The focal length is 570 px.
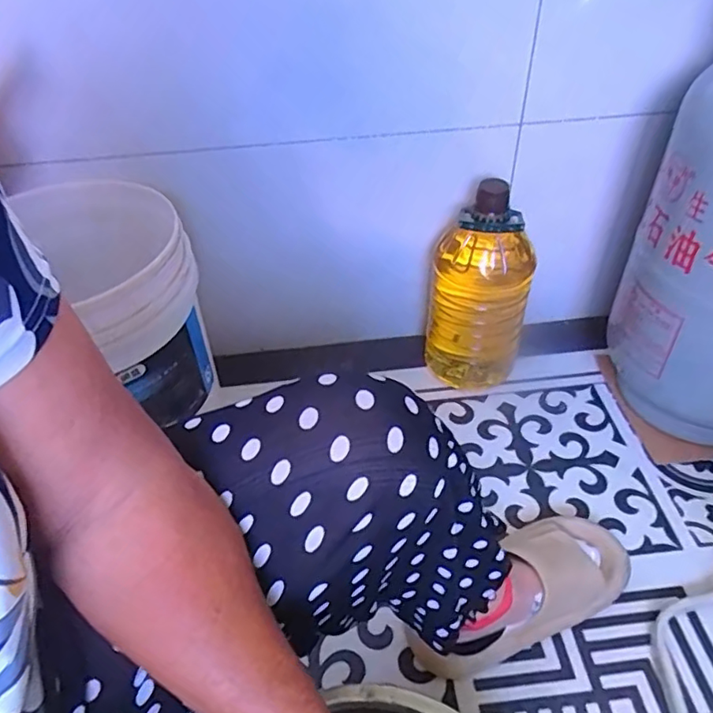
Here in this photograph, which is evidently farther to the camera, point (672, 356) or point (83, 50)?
point (83, 50)

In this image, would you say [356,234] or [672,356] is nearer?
[672,356]

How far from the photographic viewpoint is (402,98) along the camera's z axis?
80.9 centimetres

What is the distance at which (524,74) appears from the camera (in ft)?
2.449

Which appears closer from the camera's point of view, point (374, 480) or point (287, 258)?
point (374, 480)

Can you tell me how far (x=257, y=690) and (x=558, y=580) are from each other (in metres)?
0.452

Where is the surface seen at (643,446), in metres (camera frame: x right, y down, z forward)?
(0.452, 0.142, 0.890)

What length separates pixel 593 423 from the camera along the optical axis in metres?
0.928

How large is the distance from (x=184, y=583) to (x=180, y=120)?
84.8cm

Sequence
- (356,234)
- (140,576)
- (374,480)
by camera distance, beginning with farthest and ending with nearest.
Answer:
(356,234) > (374,480) > (140,576)

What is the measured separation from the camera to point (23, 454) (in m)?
0.259

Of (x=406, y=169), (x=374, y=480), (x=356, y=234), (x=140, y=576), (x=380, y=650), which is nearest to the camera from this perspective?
(x=140, y=576)

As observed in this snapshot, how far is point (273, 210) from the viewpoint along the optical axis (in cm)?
99.4

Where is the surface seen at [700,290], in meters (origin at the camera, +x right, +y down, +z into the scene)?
(0.417, -0.080, 0.685)

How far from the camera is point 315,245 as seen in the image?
1.048m

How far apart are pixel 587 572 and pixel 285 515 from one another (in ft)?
1.581

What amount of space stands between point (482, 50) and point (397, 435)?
60.4cm

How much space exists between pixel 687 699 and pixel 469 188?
714 millimetres

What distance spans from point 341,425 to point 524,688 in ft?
1.629

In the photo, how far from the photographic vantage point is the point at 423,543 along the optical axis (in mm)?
437

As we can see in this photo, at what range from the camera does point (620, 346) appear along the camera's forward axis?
886 millimetres

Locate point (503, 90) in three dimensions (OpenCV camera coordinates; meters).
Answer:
(0.198, -0.358, 0.760)

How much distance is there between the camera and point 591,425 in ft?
3.034
